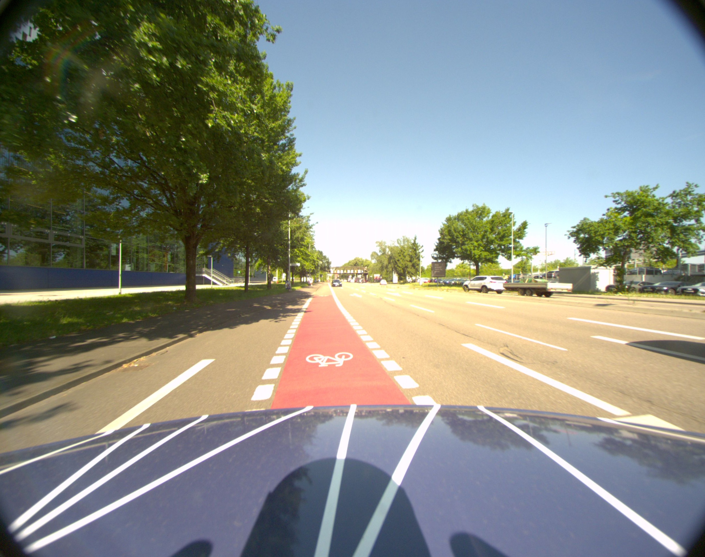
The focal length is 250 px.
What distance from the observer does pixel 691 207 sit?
1781cm

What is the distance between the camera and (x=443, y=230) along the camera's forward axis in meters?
40.1

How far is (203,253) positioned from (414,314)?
21.7 metres

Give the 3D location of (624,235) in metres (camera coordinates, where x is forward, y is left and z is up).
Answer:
(19.29, -21.05, 3.53)

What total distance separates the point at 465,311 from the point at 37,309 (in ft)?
61.7

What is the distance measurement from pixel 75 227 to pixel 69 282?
15.7 meters

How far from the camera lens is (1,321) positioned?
8445 millimetres

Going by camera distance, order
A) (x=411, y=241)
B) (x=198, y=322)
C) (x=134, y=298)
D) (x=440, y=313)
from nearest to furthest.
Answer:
(x=198, y=322) → (x=440, y=313) → (x=134, y=298) → (x=411, y=241)

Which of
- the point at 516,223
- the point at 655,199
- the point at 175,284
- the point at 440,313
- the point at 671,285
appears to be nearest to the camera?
the point at 671,285

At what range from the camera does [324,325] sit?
29.4ft

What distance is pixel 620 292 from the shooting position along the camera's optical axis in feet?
69.7

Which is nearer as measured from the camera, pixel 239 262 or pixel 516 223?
pixel 239 262

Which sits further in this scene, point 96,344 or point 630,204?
point 630,204

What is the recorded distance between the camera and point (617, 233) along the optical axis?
63.5 ft

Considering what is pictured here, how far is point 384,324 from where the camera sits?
8.93 m

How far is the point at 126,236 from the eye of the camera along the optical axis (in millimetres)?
15825

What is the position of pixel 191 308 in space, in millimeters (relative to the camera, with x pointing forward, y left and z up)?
(13214, 8676, -1468)

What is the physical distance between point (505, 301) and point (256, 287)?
33148 millimetres

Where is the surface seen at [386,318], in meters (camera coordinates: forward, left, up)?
(10.19, -1.34, -1.53)

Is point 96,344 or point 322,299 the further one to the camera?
point 322,299

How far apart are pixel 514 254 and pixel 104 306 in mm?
45518

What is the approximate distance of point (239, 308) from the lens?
1375 cm

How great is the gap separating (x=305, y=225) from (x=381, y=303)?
18.9 m
